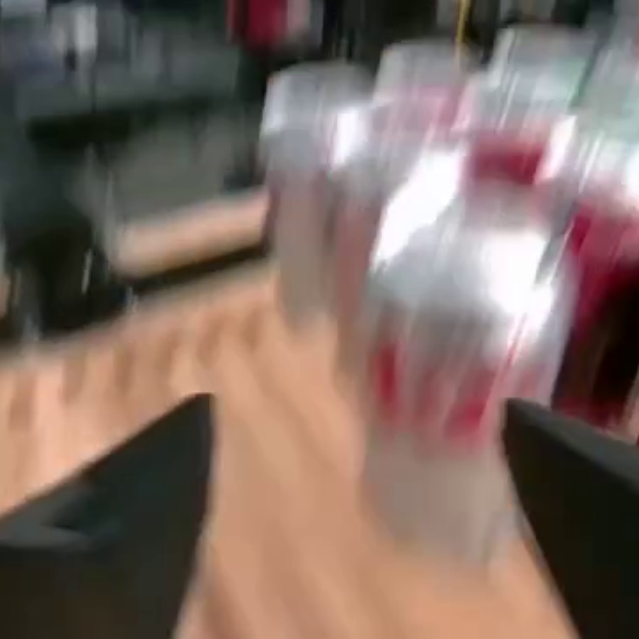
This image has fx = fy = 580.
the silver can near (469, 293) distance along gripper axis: 2.4 inches
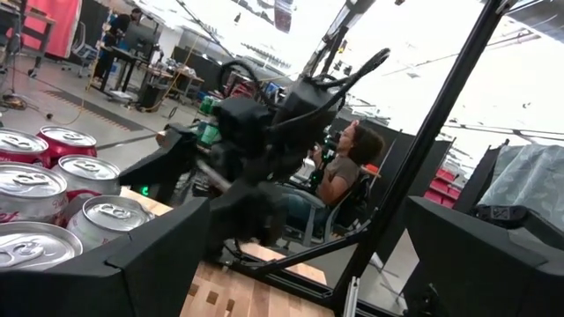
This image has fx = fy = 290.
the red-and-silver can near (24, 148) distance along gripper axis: 6.0 inches
